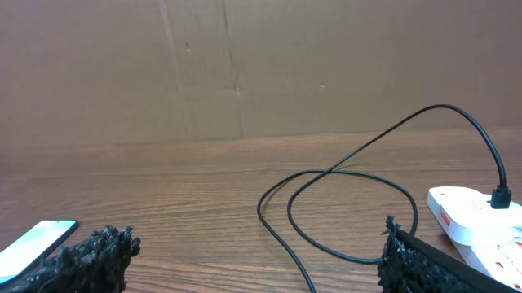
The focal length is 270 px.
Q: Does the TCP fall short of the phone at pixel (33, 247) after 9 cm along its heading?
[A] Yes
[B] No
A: A
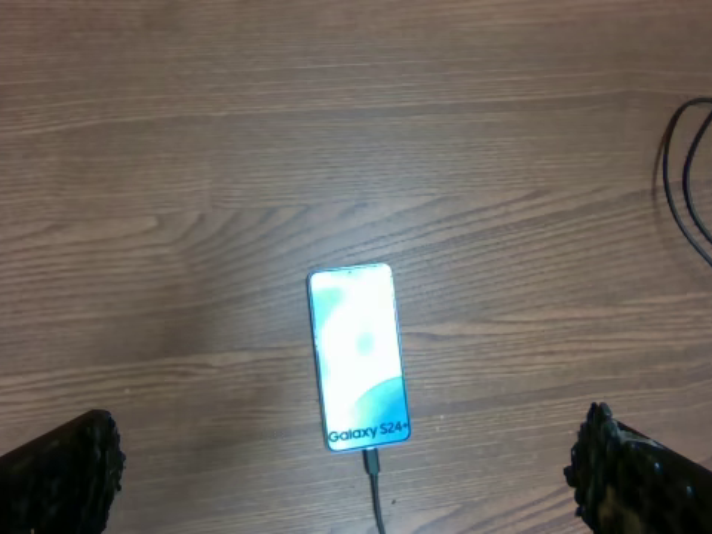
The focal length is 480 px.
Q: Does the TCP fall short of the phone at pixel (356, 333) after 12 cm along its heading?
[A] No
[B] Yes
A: B
